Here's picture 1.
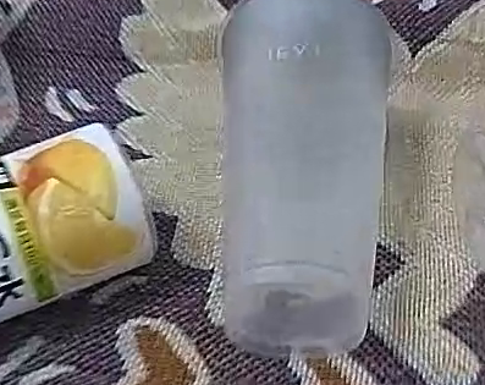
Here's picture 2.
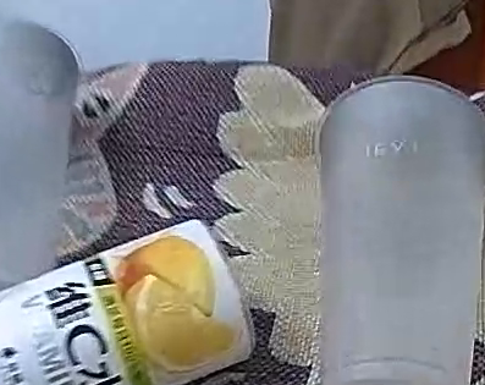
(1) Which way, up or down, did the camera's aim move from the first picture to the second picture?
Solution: Up.
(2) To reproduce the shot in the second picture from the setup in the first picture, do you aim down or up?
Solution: Up.
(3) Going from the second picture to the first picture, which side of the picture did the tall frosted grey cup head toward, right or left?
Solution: Left.
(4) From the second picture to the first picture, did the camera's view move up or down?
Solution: Down.
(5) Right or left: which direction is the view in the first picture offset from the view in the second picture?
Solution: Right.
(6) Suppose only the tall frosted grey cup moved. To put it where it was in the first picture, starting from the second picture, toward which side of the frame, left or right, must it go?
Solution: Left.
